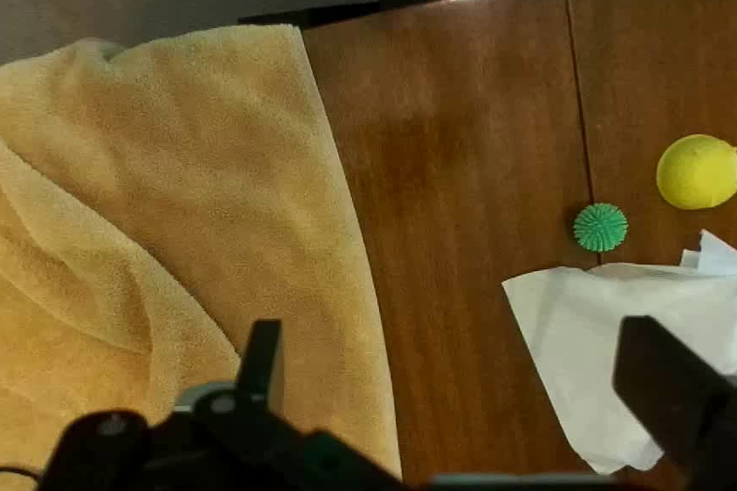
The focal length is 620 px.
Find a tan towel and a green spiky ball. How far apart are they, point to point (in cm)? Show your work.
Tan towel: pixel (57, 221), depth ≈ 52.6 cm
Green spiky ball: pixel (601, 218), depth ≈ 49.1 cm
Offset in the image plane ≈ 44.3 cm
Depth offset = 52.6 - 49.1 = 3.5 cm
Distance = √(offset in the image plane² + depth offset²) = √(44.3² + 3.5²) = 44.4 cm
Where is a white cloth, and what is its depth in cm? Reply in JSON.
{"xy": [711, 297], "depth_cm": 49.6}
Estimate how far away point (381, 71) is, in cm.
50.9
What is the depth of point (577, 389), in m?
0.543
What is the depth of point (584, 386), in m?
0.542
